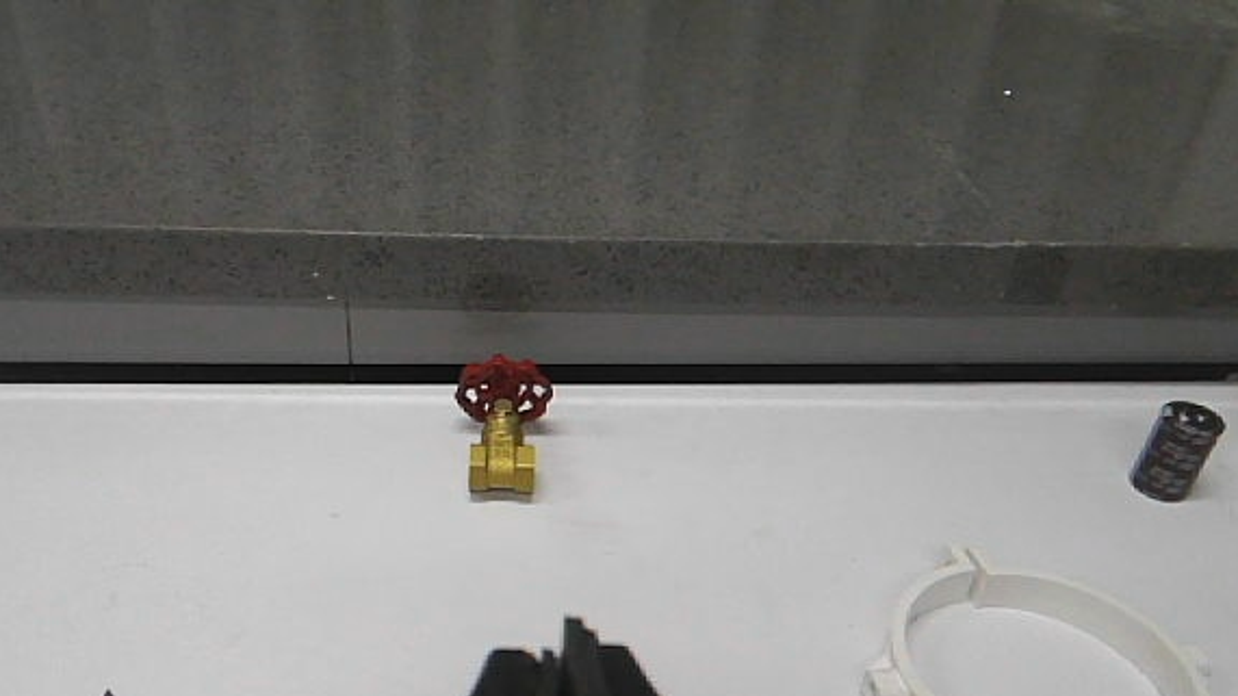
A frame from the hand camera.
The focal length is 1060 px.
What would a ruler say the black cylinder at (x=1187, y=432) is, lengthwise in centimeters? Leave out the unit. -> 5.2
